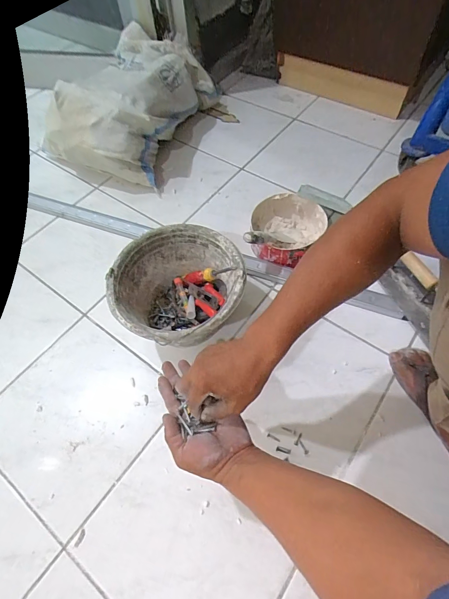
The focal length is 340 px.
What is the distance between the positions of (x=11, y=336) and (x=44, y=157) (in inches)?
22.98

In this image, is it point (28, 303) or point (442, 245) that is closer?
point (442, 245)

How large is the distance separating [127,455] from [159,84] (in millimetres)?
869

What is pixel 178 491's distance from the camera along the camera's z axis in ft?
1.81

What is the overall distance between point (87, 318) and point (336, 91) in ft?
3.33

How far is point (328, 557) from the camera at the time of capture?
0.28m

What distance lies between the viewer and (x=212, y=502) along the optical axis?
0.54 metres

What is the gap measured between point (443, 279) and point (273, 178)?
66.0 cm

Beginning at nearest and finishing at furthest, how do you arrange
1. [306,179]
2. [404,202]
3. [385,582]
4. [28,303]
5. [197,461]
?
1. [385,582]
2. [404,202]
3. [197,461]
4. [28,303]
5. [306,179]

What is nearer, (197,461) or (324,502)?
(324,502)

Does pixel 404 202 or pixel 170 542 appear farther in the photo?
pixel 170 542

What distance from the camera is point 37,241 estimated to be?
0.84 meters

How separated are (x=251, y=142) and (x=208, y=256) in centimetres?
53.5

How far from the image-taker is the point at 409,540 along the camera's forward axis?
0.27 m

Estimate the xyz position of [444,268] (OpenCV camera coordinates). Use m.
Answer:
(0.227, -0.032, 0.350)

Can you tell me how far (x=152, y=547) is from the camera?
1.710ft

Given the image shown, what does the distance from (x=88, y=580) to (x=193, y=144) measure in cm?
100.4

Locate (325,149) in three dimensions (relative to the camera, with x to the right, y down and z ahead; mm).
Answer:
(291, -431, 974)

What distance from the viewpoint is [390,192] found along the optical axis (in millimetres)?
359

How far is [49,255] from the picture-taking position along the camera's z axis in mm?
822

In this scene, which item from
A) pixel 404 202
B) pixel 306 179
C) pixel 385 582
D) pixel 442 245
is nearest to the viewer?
pixel 385 582

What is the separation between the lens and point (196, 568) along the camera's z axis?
0.51 metres

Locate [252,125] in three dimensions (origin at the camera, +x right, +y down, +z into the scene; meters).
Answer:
(0.086, -0.541, 1.053)
